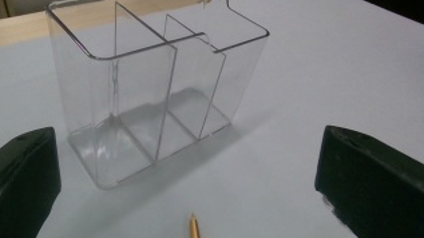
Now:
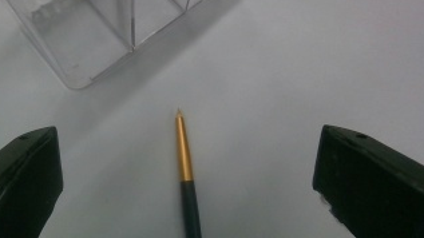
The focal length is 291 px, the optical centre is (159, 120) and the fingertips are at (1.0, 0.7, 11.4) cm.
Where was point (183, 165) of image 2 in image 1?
out of view
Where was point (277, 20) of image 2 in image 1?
[272, 153]
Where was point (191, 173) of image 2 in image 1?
out of view
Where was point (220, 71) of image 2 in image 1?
[227, 187]
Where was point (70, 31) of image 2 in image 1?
[106, 145]
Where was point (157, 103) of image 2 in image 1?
[173, 207]
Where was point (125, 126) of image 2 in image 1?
[143, 223]
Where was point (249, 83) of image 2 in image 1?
[254, 199]
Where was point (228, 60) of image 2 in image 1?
[234, 179]
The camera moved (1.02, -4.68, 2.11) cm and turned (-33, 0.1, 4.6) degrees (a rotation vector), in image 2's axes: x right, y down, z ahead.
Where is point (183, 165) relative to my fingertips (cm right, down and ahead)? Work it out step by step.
In image 1: out of view, so can't triangulate
Estimated depth ~ 15.9 cm
Right of the camera = (x - centre x) * depth / focal length = (183 - 159) * 15.9 / 291 = 1.3 cm
Down from the camera = (y - centre y) * depth / focal length = (165 - 120) * 15.9 / 291 = 2.5 cm
From the fingertips = (right, down, depth) - fingertips = (1.3, 2.5, 15.9) - (1.0, 0.7, 11.4) = (0.3, 1.8, 4.5) cm
Would the fingertips close on that exact spot? no
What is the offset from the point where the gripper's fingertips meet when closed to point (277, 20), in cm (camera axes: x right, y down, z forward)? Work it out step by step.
In image 1: (272, 153)
Lens distortion: small
Without the rotation = (272, 153) rotated by (33, -0.1, -4.6) degrees = (280, -36)
Parallax in y = -36 - 20 = -56 px
Pixels from centre = -36 - 120 = -156 px
Depth = (focal length * move down - pixels from centre * move ahead) / parallax = (291 * (-4.68) - (-156) * 2.11) / (-56) = (-1361.88 - (-329.16)) / (-56) = -1032.72 / (-56) = 18.4 cm
Right of the camera = (x - centre x) * depth / focal length = (277 - 159) * 18.4 / 291 = 7.5 cm
Down from the camera = (y - centre y) * depth / focal length = (20 - 120) * 18.4 / 291 = -6.3 cm
From the fingertips = (right, down, depth) - fingertips = (7.5, -6.3, 18.4) - (1.0, 0.7, 11.4) = (6.5, -7.0, 7.0) cm
Would the fingertips close on that exact spot? no
